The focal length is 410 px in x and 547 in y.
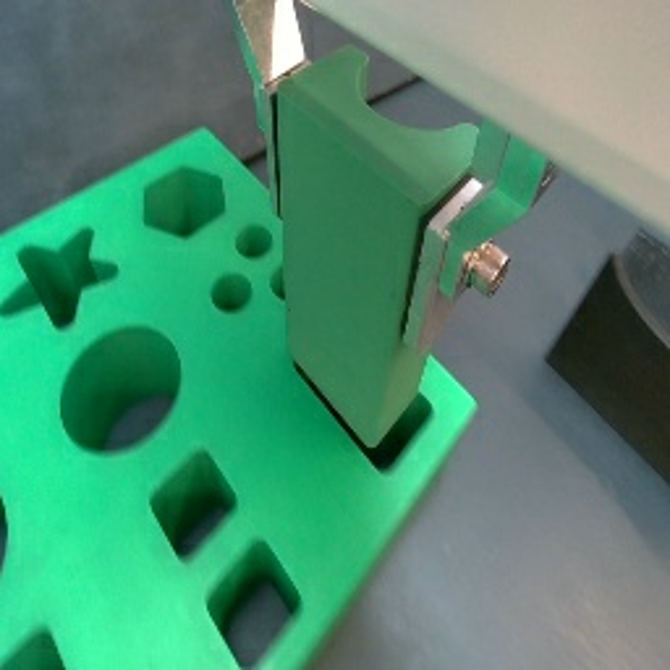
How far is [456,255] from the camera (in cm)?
10.5

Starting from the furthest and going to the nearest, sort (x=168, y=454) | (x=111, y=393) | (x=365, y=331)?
(x=111, y=393), (x=168, y=454), (x=365, y=331)

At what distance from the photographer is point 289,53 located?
132 mm

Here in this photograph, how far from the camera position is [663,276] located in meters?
0.287

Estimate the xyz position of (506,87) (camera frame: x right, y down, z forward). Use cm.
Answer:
(3.1, -3.2, 6.9)

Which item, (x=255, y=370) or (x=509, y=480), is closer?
(x=255, y=370)

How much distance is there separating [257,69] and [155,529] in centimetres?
13.2

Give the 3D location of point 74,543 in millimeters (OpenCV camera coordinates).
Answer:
(-96, 58, 154)

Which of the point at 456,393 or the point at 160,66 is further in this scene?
the point at 160,66

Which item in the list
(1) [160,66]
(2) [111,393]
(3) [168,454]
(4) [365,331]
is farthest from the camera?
(1) [160,66]

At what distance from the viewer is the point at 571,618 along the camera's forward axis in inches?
7.93

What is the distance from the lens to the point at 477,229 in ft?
0.328

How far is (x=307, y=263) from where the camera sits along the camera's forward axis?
5.95 inches

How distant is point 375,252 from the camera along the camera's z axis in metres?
0.122

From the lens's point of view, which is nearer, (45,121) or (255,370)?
(255,370)

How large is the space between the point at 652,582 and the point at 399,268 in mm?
209

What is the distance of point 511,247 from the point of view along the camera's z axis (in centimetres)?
33.0

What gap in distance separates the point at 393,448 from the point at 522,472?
77 mm

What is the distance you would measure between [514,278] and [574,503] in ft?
0.439

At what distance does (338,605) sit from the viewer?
0.498 ft

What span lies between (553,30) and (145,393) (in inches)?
9.04

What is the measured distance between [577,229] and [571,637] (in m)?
0.252

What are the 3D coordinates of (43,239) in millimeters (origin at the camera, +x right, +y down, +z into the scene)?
(-159, -41, 227)
